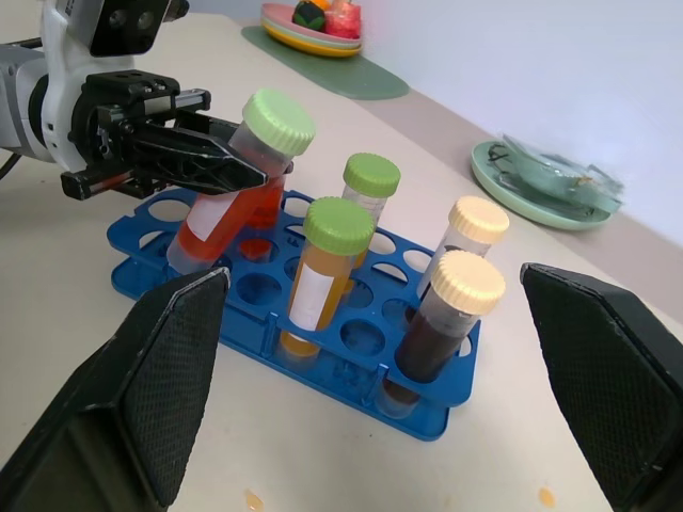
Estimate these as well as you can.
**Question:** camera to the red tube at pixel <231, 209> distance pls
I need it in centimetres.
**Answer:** 23

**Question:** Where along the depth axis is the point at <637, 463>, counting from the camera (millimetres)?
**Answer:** 63

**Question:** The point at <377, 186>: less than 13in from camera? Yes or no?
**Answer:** yes

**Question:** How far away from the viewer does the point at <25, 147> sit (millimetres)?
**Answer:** 237

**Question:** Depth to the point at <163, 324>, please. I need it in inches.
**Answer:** 3

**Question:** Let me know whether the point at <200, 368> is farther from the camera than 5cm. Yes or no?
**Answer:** yes

